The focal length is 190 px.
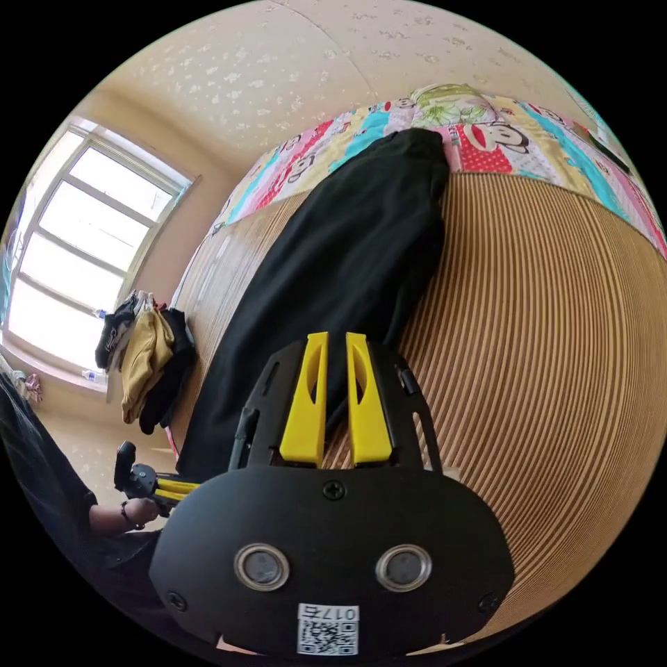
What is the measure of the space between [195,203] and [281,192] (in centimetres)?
127.0

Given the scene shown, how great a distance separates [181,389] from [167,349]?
0.152 metres

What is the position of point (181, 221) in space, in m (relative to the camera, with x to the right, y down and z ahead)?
(-1.204, -0.953, 1.091)

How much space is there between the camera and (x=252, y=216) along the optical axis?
58.7 cm

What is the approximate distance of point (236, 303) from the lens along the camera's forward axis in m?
0.441

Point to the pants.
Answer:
[347, 278]

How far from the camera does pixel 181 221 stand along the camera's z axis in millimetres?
1095

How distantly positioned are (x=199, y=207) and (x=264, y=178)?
0.917 m

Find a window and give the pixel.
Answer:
(90, 231)

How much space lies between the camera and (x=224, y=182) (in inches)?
47.07

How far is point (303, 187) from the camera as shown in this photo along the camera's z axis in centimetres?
46.0

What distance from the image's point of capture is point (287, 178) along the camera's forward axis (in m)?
0.564

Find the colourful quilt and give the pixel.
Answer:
(501, 148)

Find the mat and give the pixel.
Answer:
(542,347)

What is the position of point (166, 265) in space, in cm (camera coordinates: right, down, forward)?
(-129.9, -59.3, 111.8)

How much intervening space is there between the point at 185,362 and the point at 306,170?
72.7 cm

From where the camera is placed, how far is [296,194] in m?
0.460

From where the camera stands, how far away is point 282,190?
21.19 inches
